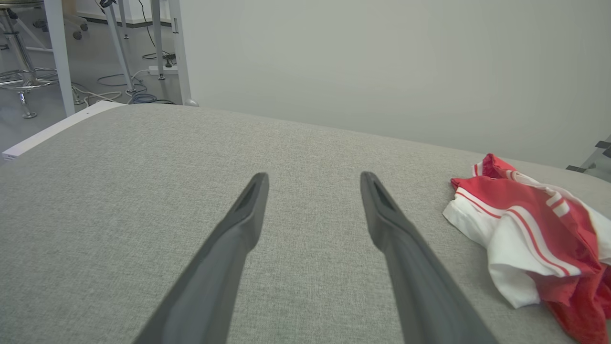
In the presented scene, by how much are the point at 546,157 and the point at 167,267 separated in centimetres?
94.0

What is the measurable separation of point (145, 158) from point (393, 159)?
0.334m

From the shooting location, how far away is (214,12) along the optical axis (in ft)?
1.794

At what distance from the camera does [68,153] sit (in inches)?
10.77

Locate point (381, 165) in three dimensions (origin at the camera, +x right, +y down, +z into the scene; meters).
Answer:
(0.109, 0.002, 0.333)

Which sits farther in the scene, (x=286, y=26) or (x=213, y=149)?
(x=286, y=26)

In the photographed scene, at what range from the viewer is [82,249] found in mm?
179

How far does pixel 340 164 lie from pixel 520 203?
0.195 m

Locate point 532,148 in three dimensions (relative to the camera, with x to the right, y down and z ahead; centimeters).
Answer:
(64.5, -4.2, 63.5)

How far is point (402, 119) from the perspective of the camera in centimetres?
63.8

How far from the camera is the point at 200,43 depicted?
593 mm

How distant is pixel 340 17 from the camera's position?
1.701 ft

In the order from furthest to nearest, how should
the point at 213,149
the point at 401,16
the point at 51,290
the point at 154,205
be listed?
the point at 401,16
the point at 213,149
the point at 154,205
the point at 51,290

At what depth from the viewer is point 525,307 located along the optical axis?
7.52 inches

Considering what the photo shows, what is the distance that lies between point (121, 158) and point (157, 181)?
0.069 metres

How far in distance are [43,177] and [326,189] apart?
308 millimetres

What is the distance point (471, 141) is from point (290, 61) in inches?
21.49

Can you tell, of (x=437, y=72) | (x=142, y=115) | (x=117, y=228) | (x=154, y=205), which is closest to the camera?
(x=117, y=228)

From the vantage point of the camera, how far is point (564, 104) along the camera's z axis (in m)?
0.554

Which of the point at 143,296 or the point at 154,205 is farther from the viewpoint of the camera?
the point at 154,205

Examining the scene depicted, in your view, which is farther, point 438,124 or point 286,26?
point 438,124

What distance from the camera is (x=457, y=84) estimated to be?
56.5 cm

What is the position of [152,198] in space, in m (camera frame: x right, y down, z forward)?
(-0.151, 0.035, 0.229)
